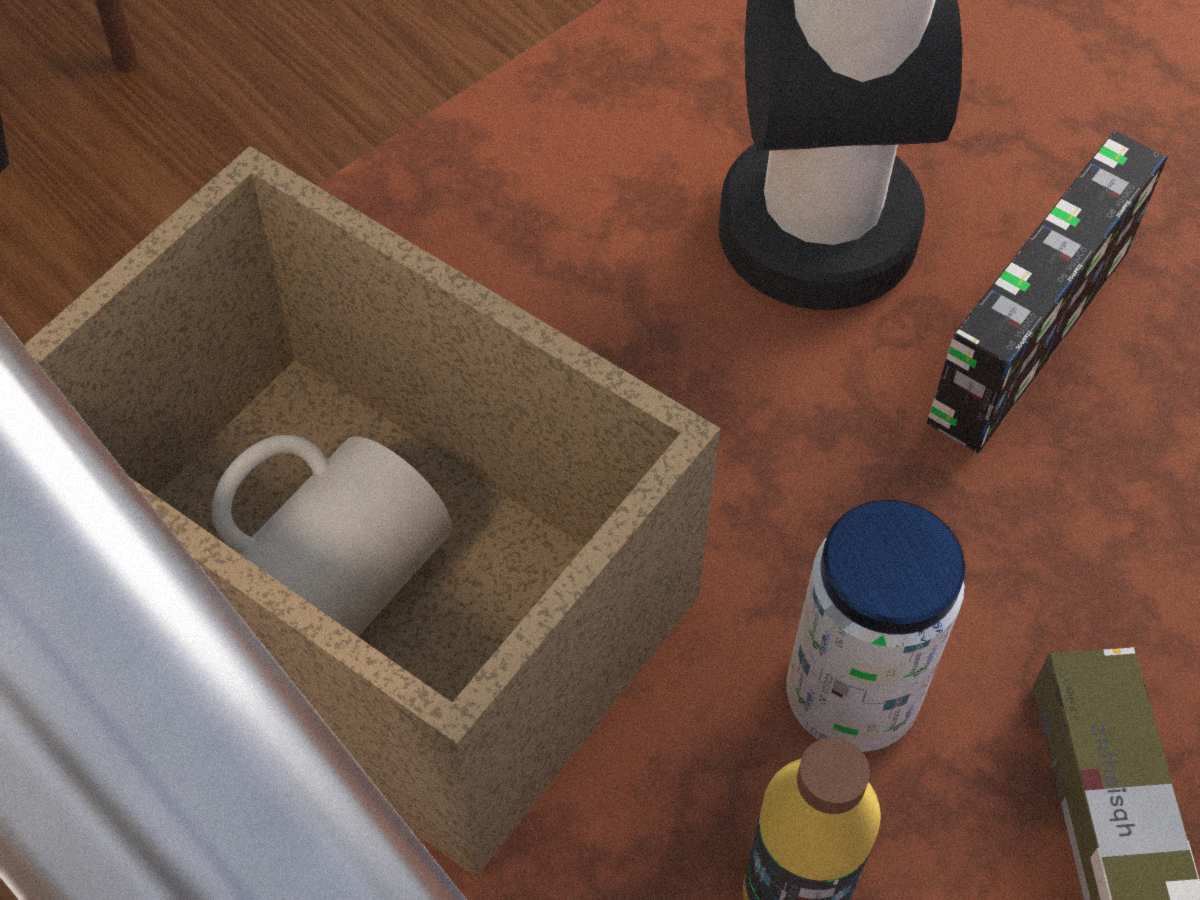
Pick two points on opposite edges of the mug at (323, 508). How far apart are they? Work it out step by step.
Real span ~ 11.0 cm
Endpoints: (243, 452), (415, 572)
Apparent span = sqrt((415 - 243)**2 + (572 - 452)**2) = 210 px
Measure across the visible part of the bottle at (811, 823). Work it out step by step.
Real span ~ 5.2 cm
Endpoints: (760, 811), (874, 838)
Apparent span = sqrt((874 - 760)**2 + (838 - 811)**2) = 117 px
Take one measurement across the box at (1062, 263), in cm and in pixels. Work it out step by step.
Real span ~ 20.8 cm
Endpoints: (939, 430), (1148, 148)
Apparent span = sqrt((1148 - 939)**2 + (430 - 148)**2) = 351 px
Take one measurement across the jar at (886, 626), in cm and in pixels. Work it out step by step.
Real span ~ 6.9 cm
Endpoints: (804, 604), (945, 643)
Apparent span = sqrt((945 - 804)**2 + (643 - 604)**2) = 146 px
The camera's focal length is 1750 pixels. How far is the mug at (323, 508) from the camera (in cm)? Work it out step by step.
Depth = focal length * real span / apparent span = 1750 * 11.0 / 210 = 91.7 cm
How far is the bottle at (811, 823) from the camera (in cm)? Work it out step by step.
Depth = focal length * real span / apparent span = 1750 * 5.2 / 117 = 77.8 cm
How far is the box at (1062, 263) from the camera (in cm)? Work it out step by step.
Depth = focal length * real span / apparent span = 1750 * 20.8 / 351 = 103.7 cm
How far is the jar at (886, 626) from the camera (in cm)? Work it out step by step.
Depth = focal length * real span / apparent span = 1750 * 6.9 / 146 = 82.7 cm
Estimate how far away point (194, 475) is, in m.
1.010
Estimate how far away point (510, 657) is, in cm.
76.6
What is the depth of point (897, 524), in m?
0.828
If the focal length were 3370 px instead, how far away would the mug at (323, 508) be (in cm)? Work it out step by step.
Depth = focal length * real span / apparent span = 3370 * 11.0 / 210 = 176.5 cm
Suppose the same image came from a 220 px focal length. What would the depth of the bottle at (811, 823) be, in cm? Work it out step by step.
Depth = focal length * real span / apparent span = 220 * 5.2 / 117 = 9.8 cm
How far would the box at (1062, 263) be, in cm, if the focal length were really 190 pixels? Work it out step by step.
Depth = focal length * real span / apparent span = 190 * 20.8 / 351 = 11.3 cm
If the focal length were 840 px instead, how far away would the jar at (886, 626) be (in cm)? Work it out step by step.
Depth = focal length * real span / apparent span = 840 * 6.9 / 146 = 39.7 cm
